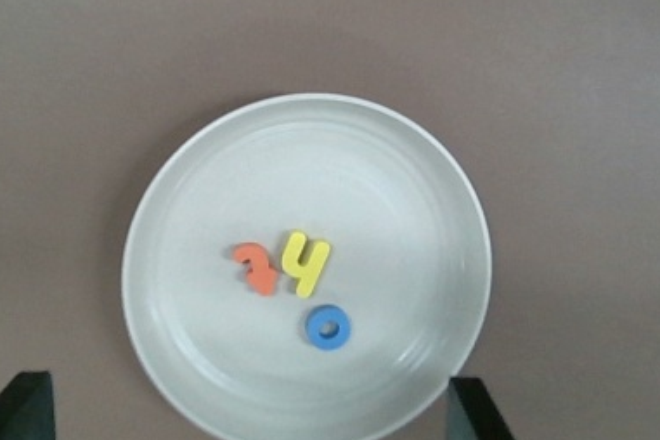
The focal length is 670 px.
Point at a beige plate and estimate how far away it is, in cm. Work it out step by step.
Position in the image: (401, 189)
Edge pixels: (122, 275), (491, 275)
Size in the image = 491 − 122 = 369 px
Real size ≈ 19.9 cm
Distance = focal length × real size ÷ size in the image = 670 × 19.9 ÷ 369 = 36.1 cm
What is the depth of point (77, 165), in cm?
36.1
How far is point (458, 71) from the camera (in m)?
0.380
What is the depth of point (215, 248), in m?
0.369
